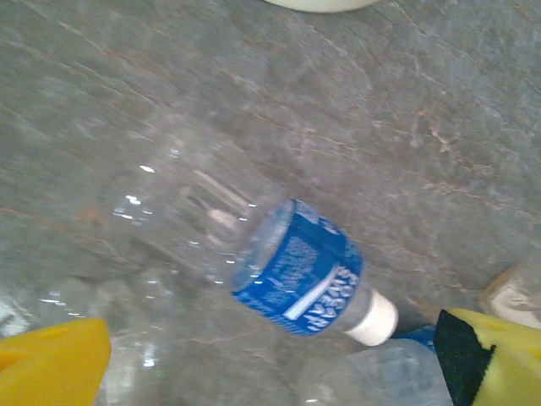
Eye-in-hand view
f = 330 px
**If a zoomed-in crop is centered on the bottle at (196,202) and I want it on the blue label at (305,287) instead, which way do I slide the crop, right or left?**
Right.

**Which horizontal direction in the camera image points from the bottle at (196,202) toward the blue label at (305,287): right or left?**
Right.

